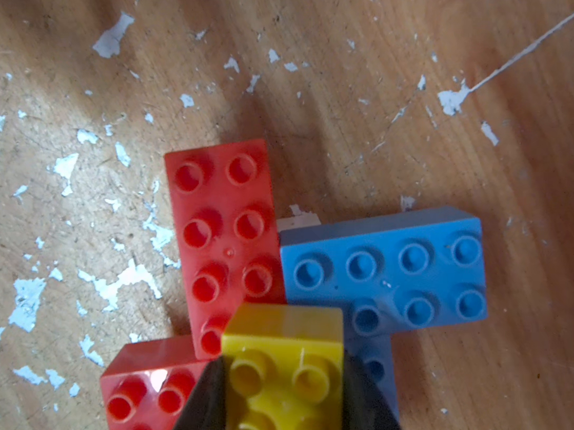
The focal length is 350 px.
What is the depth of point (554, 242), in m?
0.14
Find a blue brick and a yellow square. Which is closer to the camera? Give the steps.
Blue brick: pixel (398, 269), depth: about 10.5 cm
Yellow square: pixel (283, 343), depth: about 8.5 cm
Compare the depths: 8.5 < 10.5
Closer to the camera: yellow square
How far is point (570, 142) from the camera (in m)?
0.14
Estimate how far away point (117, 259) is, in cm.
14.3
